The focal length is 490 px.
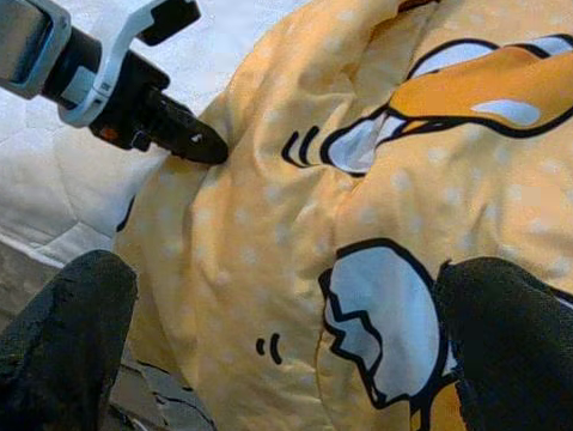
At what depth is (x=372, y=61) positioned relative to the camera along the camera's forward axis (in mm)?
366

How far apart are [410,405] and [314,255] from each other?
111mm

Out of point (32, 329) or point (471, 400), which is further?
point (471, 400)

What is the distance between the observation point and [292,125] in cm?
31.9

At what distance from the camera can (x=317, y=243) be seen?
0.299 meters

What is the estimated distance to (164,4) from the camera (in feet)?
0.914

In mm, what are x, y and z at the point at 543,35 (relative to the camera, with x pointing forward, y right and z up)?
(386, 194, 136)

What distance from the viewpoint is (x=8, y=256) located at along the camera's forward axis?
19.84 inches

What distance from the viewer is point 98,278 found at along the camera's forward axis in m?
0.084

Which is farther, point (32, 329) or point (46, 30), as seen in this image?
point (46, 30)

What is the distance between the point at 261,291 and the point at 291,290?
0.020m

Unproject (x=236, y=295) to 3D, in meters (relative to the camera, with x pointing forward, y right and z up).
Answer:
(0.320, -0.034, -0.054)

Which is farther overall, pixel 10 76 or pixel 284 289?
pixel 284 289

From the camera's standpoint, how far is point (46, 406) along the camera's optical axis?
0.059 m

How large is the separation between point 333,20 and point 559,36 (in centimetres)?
16.1

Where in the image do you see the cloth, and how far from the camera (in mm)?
[349,196], 296 mm

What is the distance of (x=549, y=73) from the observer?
0.323m

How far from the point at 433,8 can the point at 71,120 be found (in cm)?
30.6
